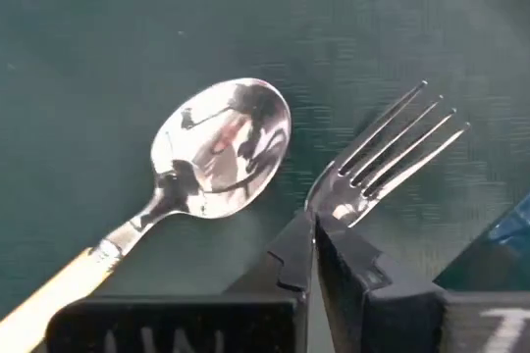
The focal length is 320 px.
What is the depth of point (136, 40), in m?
0.126
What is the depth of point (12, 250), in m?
0.140
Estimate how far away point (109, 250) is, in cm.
12.6
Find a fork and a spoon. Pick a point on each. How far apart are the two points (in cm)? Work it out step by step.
Fork: at (354, 181), depth ≈ 12.8 cm
Spoon: at (219, 146), depth ≈ 12.4 cm
Gap in the image plane ≈ 5.5 cm
Depth gap = 12.8 − 12.4 = 0.4 cm
Distance = √(gap in the image plane² + depth gap²) = √(5.5² + 0.4²) = 5.5 cm
